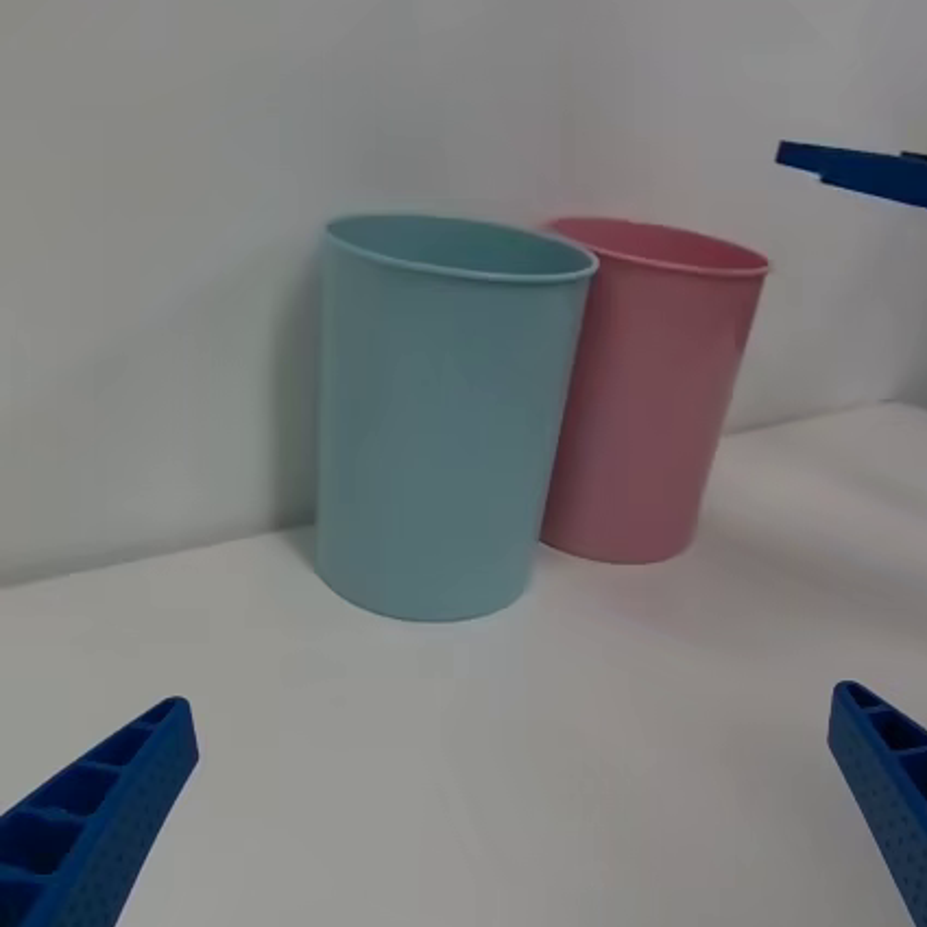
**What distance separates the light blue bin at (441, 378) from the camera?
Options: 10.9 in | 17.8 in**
17.8 in

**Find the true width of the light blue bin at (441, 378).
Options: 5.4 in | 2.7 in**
5.4 in

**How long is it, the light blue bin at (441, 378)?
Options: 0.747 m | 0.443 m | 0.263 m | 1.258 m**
0.263 m

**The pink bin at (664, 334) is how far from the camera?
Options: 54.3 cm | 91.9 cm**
54.3 cm

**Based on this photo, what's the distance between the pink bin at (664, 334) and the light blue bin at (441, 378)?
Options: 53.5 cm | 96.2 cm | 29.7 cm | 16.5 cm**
16.5 cm

